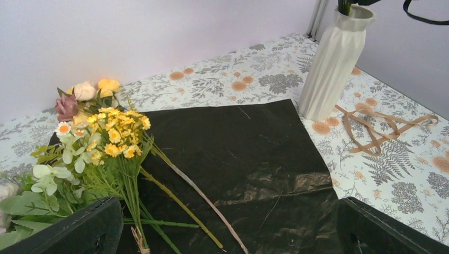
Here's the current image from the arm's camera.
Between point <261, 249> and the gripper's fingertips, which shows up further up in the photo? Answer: In the photo, the gripper's fingertips appear further up.
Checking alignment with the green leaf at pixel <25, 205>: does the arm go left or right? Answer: Going by the photo, left.
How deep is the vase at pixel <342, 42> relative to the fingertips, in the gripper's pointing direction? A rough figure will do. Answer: Close to 14in.
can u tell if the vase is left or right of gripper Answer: Right, I think.
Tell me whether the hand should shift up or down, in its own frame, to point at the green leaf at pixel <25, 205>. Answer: It's down.
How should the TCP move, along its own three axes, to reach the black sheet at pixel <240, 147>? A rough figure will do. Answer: Shift 1in right, 7in down and 14in forward.
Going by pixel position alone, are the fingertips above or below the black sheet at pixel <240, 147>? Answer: The fingertips appear below the black sheet at pixel <240, 147> in the image.
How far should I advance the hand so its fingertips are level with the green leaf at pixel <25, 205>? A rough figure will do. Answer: Around 6in to go.
